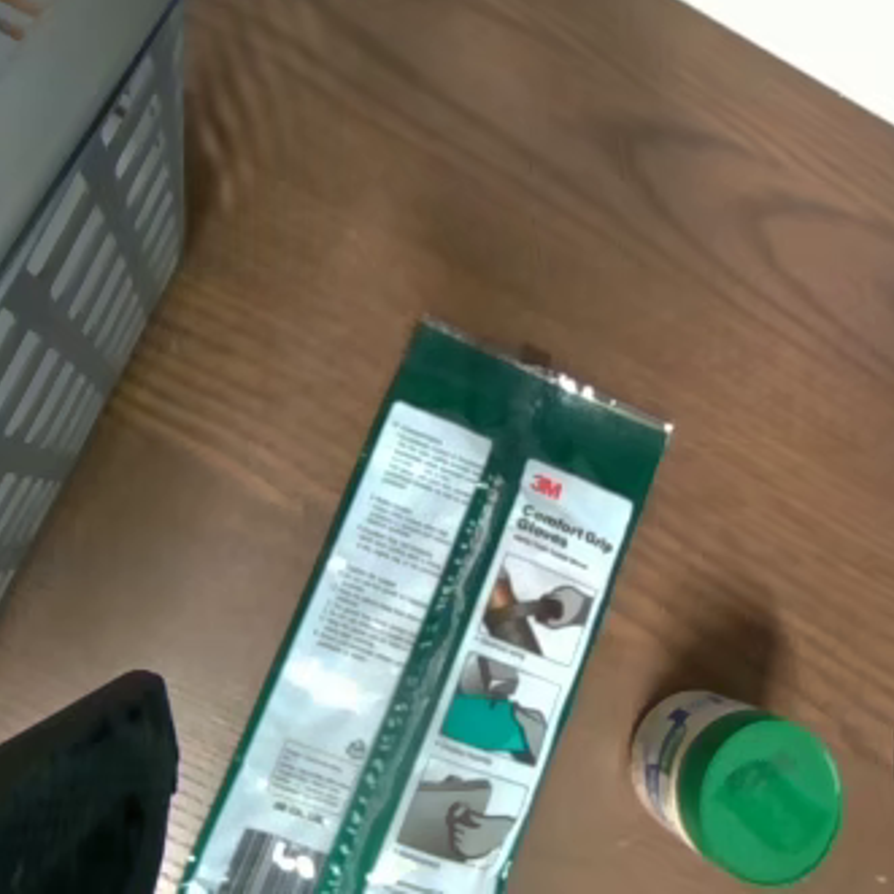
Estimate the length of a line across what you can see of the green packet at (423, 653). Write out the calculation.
Real size ~ 13.5 cm
Endpoints: (301, 602), (568, 714)
Size in the image = sqrt((568 - 301)**2 + (714 - 602)**2) = 290 px
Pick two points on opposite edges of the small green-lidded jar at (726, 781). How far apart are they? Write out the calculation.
Real size ~ 9.8 cm
Endpoints: (634, 735), (835, 835)
Size in the image = sqrt((835 - 634)**2 + (835 - 735)**2) = 225 px
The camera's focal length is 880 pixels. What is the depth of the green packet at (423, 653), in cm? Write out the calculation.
Distance = focal length * real size / size in the image = 880 * 13.5 / 290 = 41.0 cm
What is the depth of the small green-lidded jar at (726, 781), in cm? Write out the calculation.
Distance = focal length * real size / size in the image = 880 * 9.8 / 225 = 38.3 cm
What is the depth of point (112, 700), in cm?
8.4
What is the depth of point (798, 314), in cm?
49.4
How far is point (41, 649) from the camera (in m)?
0.374
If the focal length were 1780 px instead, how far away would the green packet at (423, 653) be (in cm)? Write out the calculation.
Distance = focal length * real size / size in the image = 1780 * 13.5 / 290 = 82.9 cm
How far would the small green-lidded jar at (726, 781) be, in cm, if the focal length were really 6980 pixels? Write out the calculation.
Distance = focal length * real size / size in the image = 6980 * 9.8 / 225 = 304.0 cm
